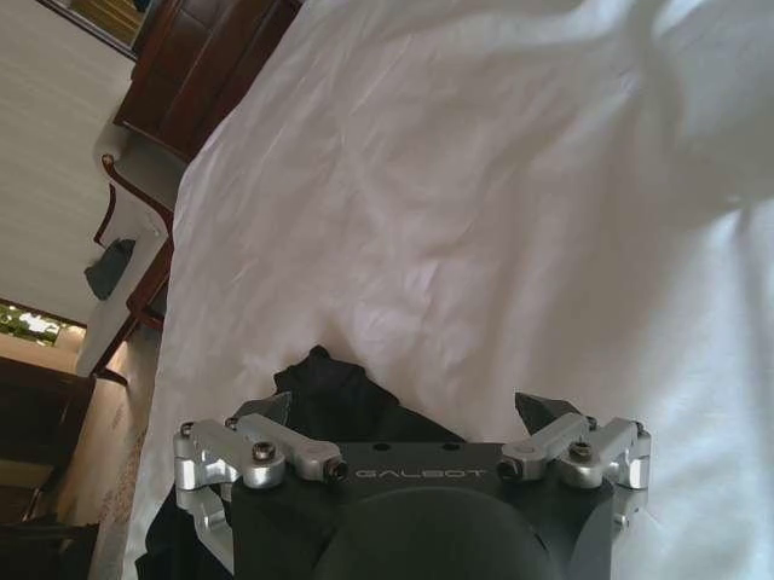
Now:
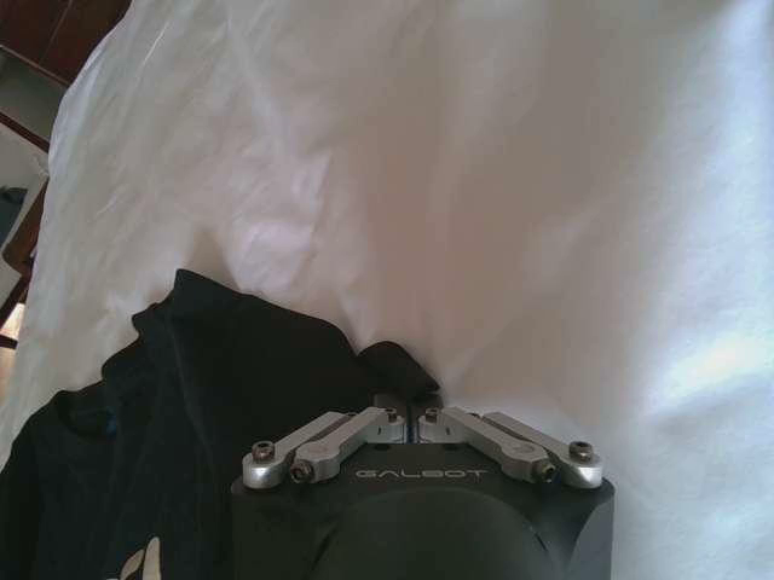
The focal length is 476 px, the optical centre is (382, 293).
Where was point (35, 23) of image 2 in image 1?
[156, 104]
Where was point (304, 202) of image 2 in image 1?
[415, 296]
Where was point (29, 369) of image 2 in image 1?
[170, 408]
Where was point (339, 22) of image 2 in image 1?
[439, 155]
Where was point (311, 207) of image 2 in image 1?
[421, 301]
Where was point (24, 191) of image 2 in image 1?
[133, 242]
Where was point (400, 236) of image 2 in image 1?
[494, 334]
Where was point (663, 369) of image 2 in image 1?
[671, 446]
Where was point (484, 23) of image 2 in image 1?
[554, 180]
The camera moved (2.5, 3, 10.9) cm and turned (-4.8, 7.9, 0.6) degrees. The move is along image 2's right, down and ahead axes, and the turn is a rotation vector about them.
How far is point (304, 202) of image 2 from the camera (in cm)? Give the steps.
In image 1: (415, 296)
Lens distortion: small
Without the rotation = (415, 296) rotated by (4.8, -7.9, -0.6) degrees = (349, 256)
Shift in y = 256 - 202 = 54 px
Pixels from centre = 256 - 293 = -37 px
Depth = (focal length * move down - pixels from centre * move ahead) / shift = (476 * 3 - (-37) * 10.9) / 54 = (1428 - (-403.3)) / 54 = 1831.3 / 54 = 33.9 cm
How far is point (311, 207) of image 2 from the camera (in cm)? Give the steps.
In image 1: (421, 301)
Lens distortion: small
Without the rotation = (421, 301) rotated by (4.8, -7.9, -0.6) degrees = (355, 261)
Shift in y = 261 - 207 = 54 px
Pixels from centre = 261 - 293 = -32 px
Depth = (focal length * move down - pixels from centre * move ahead) / shift = (476 * 3 - (-32) * 10.9) / 54 = (1428 - (-348.8)) / 54 = 1776.8 / 54 = 32.9 cm
